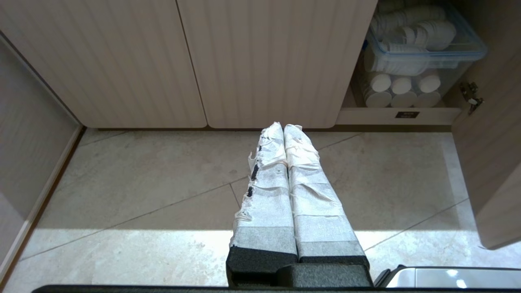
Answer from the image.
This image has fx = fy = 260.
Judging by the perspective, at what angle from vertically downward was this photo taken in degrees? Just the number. 36
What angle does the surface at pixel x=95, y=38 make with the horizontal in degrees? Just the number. 89
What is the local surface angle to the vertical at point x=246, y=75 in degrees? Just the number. 2
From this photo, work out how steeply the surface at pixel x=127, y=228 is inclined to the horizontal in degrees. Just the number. 0
